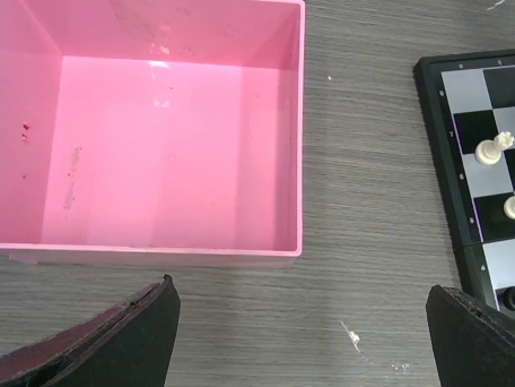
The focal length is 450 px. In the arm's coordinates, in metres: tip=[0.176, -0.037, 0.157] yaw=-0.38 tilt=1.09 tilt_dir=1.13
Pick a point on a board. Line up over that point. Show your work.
Board: pixel (476, 96)
Going straight down, the gripper lands at: (280, 316)
Offset right in the image: about 0.137 m
Offset up in the image: about 0.156 m
Image right, in the arm's axes = (cos(yaw), sin(yaw)) = (cos(-0.38), sin(-0.38)) = (0.929, -0.371)
Image up, in the arm's axes = (-sin(yaw), cos(yaw)) = (0.371, 0.929)
Move = offset right * image right + offset up * image up = 0.137 * (0.929, -0.371) + 0.156 * (0.371, 0.929) = (0.185, 0.094) m
Goal = tip + move = (0.176, -0.037) + (0.185, 0.094) = (0.361, 0.057) m
Length of the move = sqrt(0.185^2 + 0.094^2) = 0.208 m
Lined up to begin with (within 0.02 m)? 0.208 >= 0.02, so no
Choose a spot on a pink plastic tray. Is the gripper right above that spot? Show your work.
Pink plastic tray: pixel (134, 138)
Going straight down, the gripper lands at: (280, 316)
Offset right in the image: about -0.102 m
Offset up in the image: about 0.117 m
Image right, in the arm's axes = (cos(yaw), sin(yaw)) = (cos(-0.38), sin(-0.38)) = (0.929, -0.371)
Image up, in the arm's axes = (-sin(yaw), cos(yaw)) = (0.371, 0.929)
Move = offset right * image right + offset up * image up = -0.102 * (0.929, -0.371) + 0.117 * (0.371, 0.929) = (-0.051, 0.147) m
Goal = tip + move = (0.176, -0.037) + (-0.051, 0.147) = (0.125, 0.110) m
Length of the move = sqrt((-0.051)^2 + 0.147^2) = 0.156 m
Lined up (within 0.02 m)? 0.156 >= 0.02, so no
